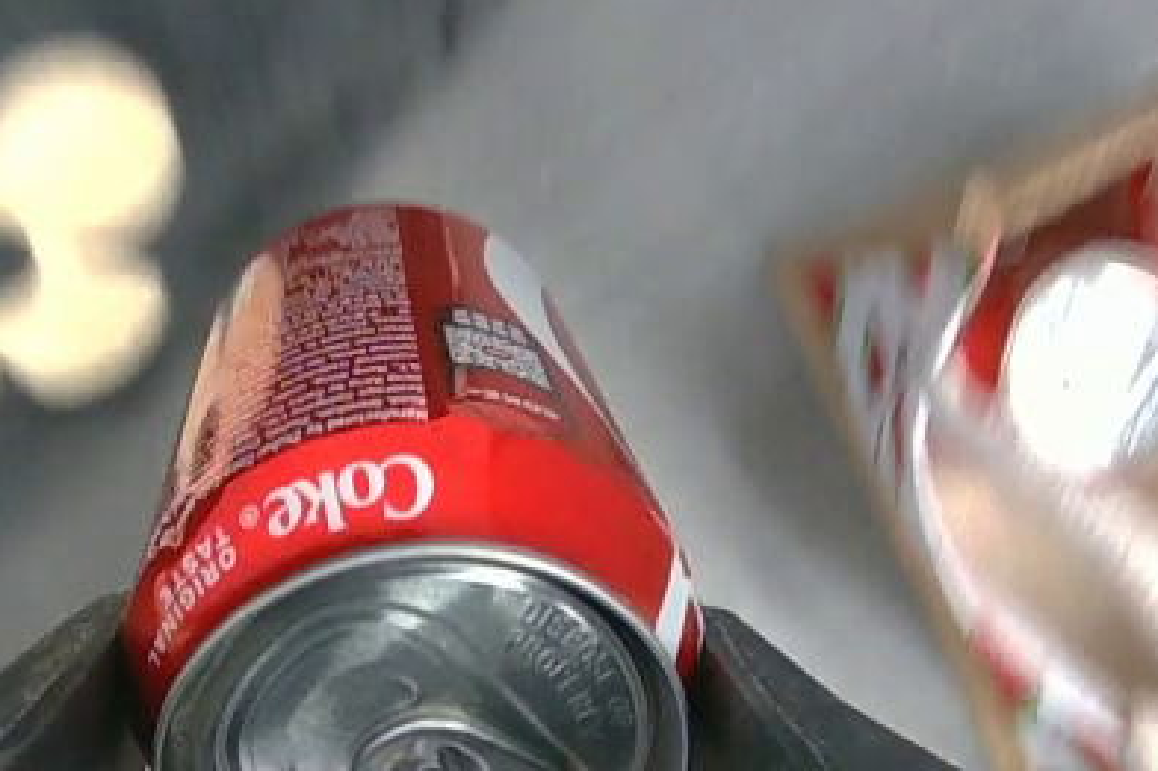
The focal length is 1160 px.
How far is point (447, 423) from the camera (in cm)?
11.4
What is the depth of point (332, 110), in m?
0.30
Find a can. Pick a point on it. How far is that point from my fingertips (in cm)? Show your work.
Where the fingertips would meet: at (405, 625), depth ≈ 14.9 cm
Can: at (412, 633), depth ≈ 11.1 cm
Ahead = object depth - fingertip depth = 11.1 - 14.9 = -3.8 cm
Right of the fingertips ≈ 0.1 cm
Down from the fingertips ≈ -0.4 cm
Total distance = √(ahead² + right² + down²) = √((-3.8)² + 0.1² + (-0.4)²) = 3.8 cm
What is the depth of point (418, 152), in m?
0.44
